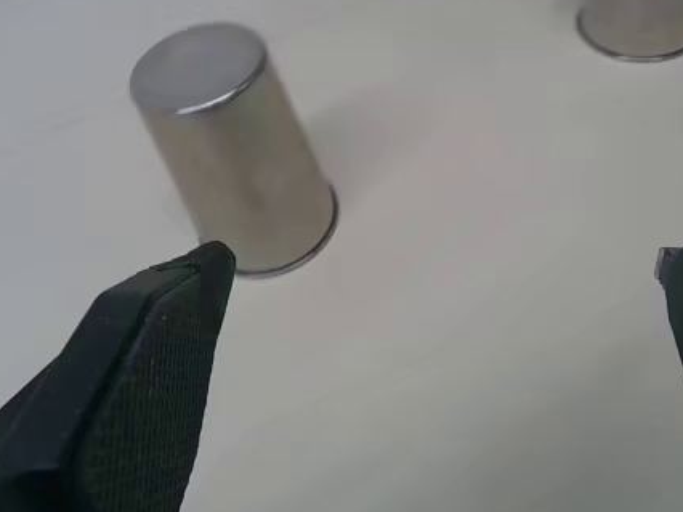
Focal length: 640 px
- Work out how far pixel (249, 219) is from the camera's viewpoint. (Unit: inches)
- 9.8 in
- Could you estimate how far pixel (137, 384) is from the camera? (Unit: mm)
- 70 mm
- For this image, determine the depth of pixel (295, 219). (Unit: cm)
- 25.5 cm
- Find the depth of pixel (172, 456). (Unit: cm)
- 7.9 cm
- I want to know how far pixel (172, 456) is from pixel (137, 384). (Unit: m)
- 0.014 m
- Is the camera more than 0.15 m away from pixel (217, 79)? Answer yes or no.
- Yes
